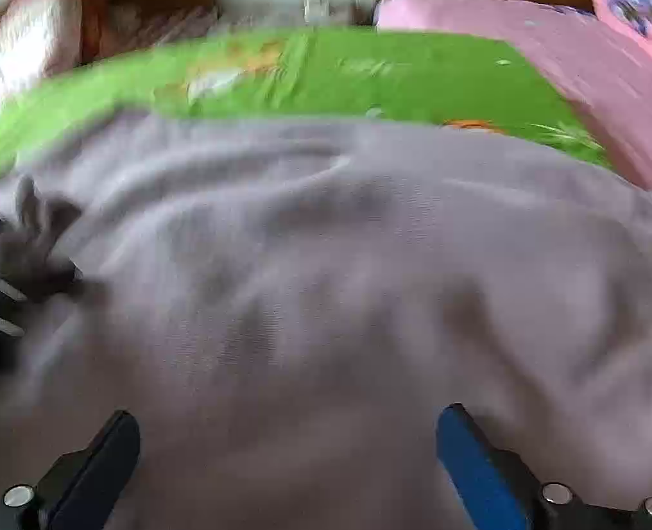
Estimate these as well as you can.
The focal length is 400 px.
farther object (the spot at x=343, y=285 | the spot at x=92, y=455): The spot at x=343, y=285.
closest to lens, the spot at x=149, y=221 or the spot at x=476, y=327: The spot at x=476, y=327.
distance from the spot at x=514, y=324 to the spot at x=92, y=455: 0.147 m.
